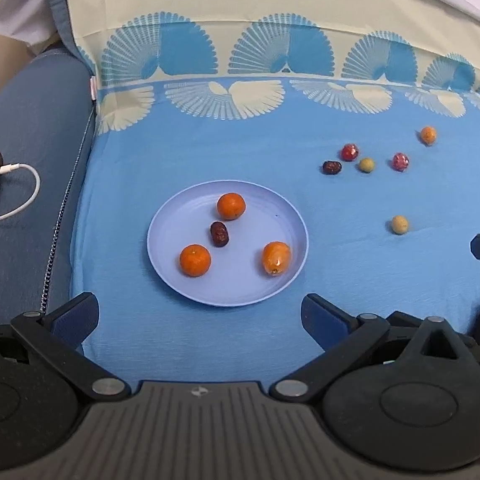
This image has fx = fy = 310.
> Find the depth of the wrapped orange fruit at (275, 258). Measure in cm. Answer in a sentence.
The z-distance from the camera to the wrapped orange fruit at (275, 258) is 34.6 centimetres.
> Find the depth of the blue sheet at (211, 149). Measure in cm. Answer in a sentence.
The z-distance from the camera to the blue sheet at (211, 149) is 54.5 centimetres.
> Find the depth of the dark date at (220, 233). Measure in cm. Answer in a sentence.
The z-distance from the camera to the dark date at (220, 233) is 38.9 centimetres.
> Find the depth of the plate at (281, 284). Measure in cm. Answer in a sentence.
The z-distance from the camera to the plate at (281, 284) is 34.0 centimetres.
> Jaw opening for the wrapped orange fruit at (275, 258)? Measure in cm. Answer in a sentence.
Edge to edge, the wrapped orange fruit at (275, 258) spans 3.5 centimetres.
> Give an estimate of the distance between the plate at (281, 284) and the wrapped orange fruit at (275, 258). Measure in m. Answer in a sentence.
The vector from the plate at (281, 284) to the wrapped orange fruit at (275, 258) has a length of 0.030 metres.
